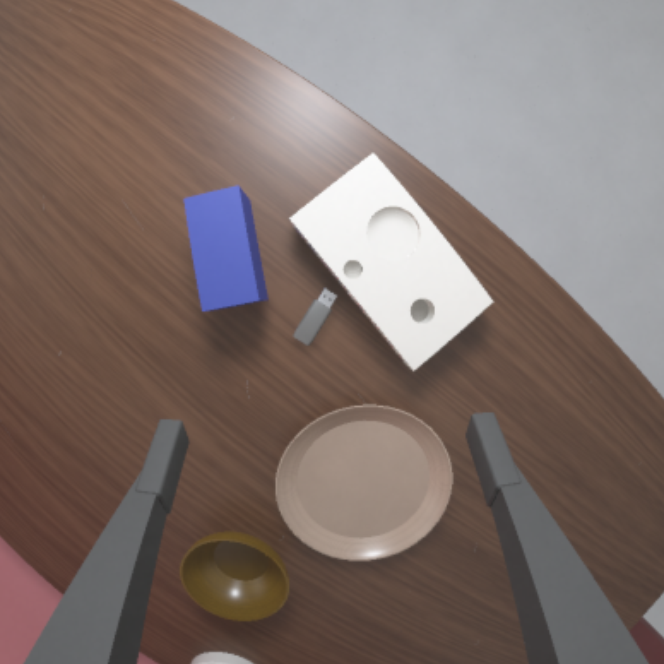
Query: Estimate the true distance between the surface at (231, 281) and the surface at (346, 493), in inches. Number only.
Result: 8.4
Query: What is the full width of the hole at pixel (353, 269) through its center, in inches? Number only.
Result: 0.6
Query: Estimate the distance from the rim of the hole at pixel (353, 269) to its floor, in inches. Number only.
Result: 0.4
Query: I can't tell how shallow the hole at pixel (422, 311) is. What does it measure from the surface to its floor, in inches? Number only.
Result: 0.8
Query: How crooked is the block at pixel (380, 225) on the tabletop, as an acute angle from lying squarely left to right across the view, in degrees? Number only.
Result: 51
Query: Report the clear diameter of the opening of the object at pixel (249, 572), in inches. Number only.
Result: 3.8
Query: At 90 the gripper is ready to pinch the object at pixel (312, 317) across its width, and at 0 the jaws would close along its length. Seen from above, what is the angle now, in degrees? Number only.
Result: 57
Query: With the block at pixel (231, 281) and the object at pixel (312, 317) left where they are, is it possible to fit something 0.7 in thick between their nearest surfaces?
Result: Yes.
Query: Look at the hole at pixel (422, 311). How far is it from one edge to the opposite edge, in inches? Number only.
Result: 0.8
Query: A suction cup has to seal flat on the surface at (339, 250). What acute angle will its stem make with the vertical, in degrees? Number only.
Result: 1
